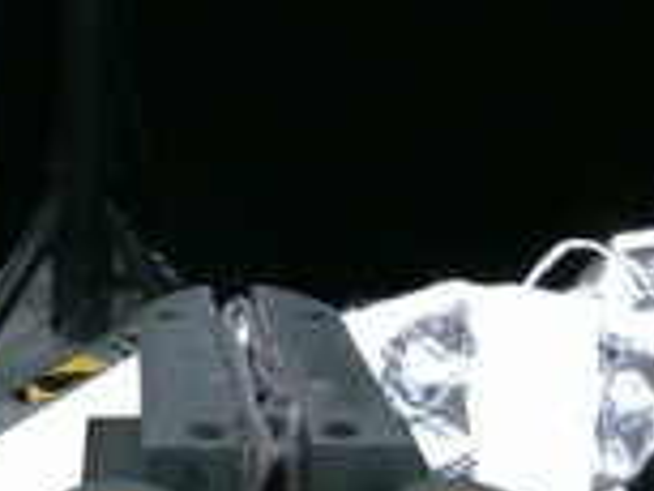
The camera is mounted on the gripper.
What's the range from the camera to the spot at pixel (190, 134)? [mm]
Around 1370 mm.
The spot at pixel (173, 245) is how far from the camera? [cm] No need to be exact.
Around 147 cm.
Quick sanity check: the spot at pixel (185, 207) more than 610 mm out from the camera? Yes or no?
Yes.
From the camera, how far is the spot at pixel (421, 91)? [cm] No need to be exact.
Around 113 cm.
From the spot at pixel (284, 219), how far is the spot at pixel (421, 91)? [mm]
Around 287 mm.
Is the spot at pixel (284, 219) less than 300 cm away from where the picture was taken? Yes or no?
Yes.
